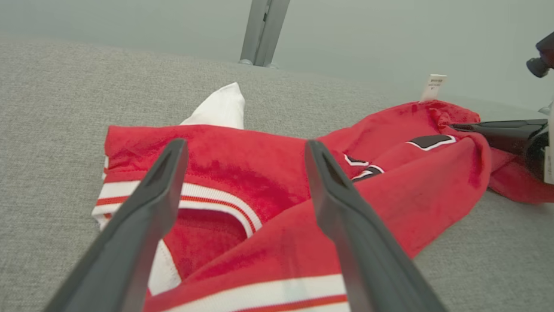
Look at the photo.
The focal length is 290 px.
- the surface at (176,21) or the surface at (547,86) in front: surface at (176,21)
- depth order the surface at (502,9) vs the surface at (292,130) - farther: surface at (502,9)
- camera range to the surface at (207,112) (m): 0.184
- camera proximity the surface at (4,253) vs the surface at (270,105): surface at (4,253)
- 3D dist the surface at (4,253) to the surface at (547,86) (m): 1.277
